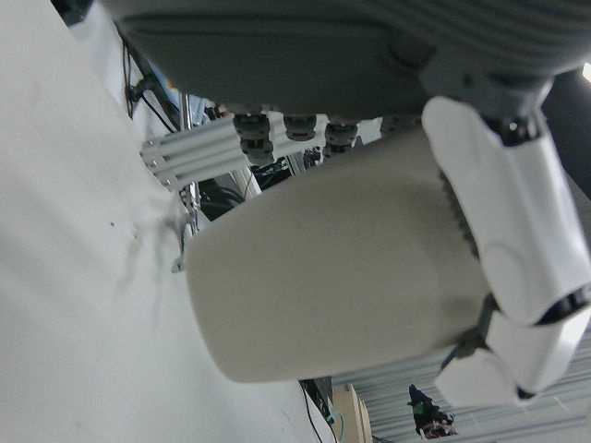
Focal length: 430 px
Find the depth of the surface at (458, 50). Answer in millimetres.

62

what depth is the surface at (337, 52) at
Answer in millimetres.

78

is the surface at (508, 118) more distant from the lens than the surface at (360, 163)
Reply YES or NO.

NO

Give me the range from the camera to the surface at (453, 37). Answer in millimetres.

60

Farther one, the surface at (243, 257) or the surface at (126, 223)?

surface at (126, 223)

Tell me how far it is between the surface at (453, 37) and the surface at (360, 163). Answer in millimetres.

59

how far between the surface at (126, 223) and the surface at (458, 50)
Answer in millimetres.

460

